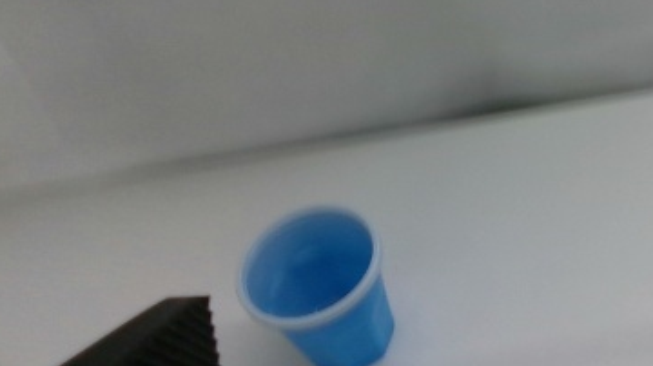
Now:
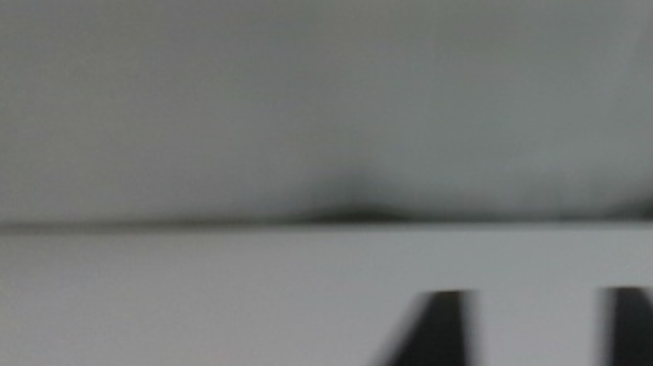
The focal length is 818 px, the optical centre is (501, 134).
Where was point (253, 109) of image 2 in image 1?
[378, 10]
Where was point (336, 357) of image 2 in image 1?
[500, 236]
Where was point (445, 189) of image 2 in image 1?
[576, 68]
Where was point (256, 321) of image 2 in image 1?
[417, 215]
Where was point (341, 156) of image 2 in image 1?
[469, 47]
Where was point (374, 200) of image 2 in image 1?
[508, 90]
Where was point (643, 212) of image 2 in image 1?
out of view
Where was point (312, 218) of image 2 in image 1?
[451, 119]
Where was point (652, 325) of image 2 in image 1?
on the gripper
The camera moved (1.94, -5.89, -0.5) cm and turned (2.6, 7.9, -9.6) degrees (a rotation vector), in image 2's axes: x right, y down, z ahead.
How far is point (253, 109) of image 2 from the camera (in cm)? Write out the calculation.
Match in image 1: (378, 10)
Lens distortion: small
Corrected for the turn = (378, 10) rotated by (-2.6, -7.9, 9.6) degrees = (281, 16)
Parallax in y = 16 − 109 = -93 px
Pixels from centre = 16 − 134 = -118 px
Depth = (focal length × move down − pixels from centre × move ahead) / parallax = (818 × (-5.89) − (-118) × (-0.5)) / (-93) = (-4818.02 − 59) / (-93) = -4877.02 / (-93) = 52.4 cm
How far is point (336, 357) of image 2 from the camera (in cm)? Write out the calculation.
Match in image 1: (500, 236)
Lens distortion: small
Corrected for the turn = (500, 236) rotated by (-2.6, -7.9, 9.6) degrees = (366, 264)
Parallax in y = 264 − 357 = -93 px
Pixels from centre = 264 − 134 = 130 px
Depth = (focal length × move down − pixels from centre × move ahead) / parallax = (818 × (-5.89) − 130 × (-0.5)) / (-93) = (-4818.02 − (-65)) / (-93) = -4753.02 / (-93) = 51.1 cm
